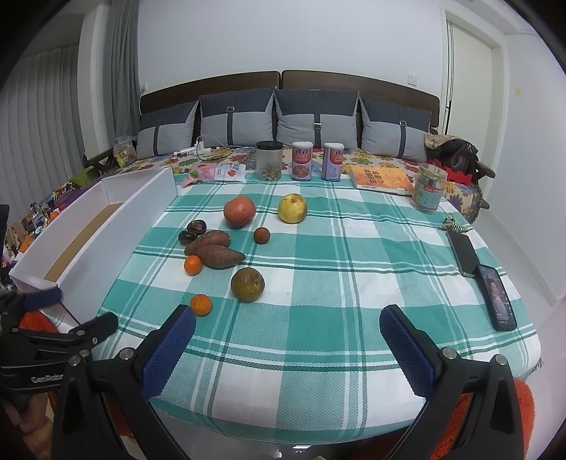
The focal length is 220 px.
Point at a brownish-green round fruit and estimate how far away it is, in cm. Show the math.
Position in the image: (248, 285)
Endpoints: (235, 274), (260, 296)
Apparent size = √((260 − 235)² + (296 − 274)²) = 33 px
Physical size ≈ 4.6 cm
Depth = focal length × physical size / apparent size = 220 × 4.6 / 33 = 30.7 cm
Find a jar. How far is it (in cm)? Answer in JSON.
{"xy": [268, 150], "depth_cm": 61.6}
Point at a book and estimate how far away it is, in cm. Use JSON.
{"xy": [368, 178], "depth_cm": 64.5}
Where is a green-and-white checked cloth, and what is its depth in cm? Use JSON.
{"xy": [299, 364], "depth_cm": 23.3}
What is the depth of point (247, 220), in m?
0.441
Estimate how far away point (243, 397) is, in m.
0.197
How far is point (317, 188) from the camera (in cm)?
62.2
